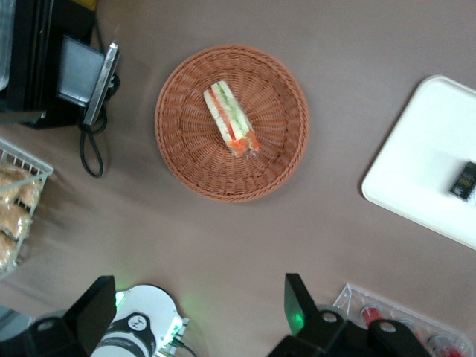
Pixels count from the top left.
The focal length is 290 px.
In reality, the basket is 295 mm wide.
The distance of the sandwich located at (231, 129) from the basket located at (278, 145) is about 138 mm.
Of the two, the basket and the sandwich, the farther is the basket.
